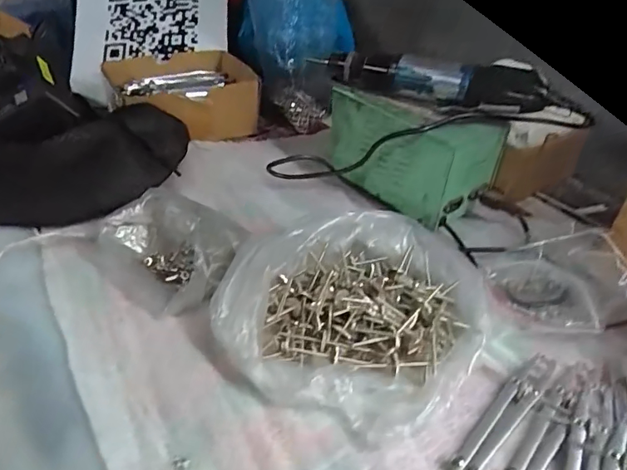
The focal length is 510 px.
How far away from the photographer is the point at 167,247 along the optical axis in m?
0.440

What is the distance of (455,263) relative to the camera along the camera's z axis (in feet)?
1.323

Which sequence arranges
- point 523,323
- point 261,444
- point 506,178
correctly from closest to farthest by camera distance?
point 261,444, point 523,323, point 506,178

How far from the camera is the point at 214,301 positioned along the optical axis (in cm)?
36.7

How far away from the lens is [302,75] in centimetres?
72.0

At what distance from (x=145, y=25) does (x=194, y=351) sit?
53.1 cm

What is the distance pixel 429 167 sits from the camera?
0.477 meters

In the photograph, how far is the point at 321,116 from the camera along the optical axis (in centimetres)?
67.1

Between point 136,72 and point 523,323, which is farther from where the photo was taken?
point 136,72

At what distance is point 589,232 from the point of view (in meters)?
0.413

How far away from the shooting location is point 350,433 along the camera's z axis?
1.032ft

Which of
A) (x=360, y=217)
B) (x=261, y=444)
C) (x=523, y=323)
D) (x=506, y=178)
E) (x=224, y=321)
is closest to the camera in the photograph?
(x=261, y=444)

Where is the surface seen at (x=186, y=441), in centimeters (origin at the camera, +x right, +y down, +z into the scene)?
(-7.5, 12.2, 30.1)

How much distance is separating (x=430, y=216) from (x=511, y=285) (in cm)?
10.1

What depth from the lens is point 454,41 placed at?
23.25 inches

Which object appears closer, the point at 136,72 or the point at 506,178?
the point at 506,178

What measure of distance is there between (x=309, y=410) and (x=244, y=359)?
5.3 cm

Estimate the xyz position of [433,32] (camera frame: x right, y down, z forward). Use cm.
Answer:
(13.2, -22.2, 55.9)

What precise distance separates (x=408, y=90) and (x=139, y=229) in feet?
0.934

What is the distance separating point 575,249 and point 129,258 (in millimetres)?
367

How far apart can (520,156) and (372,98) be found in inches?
6.29

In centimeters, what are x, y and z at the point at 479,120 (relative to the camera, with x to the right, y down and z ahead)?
(15.2, -10.5, 46.9)

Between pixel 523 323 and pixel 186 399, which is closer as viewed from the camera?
pixel 186 399
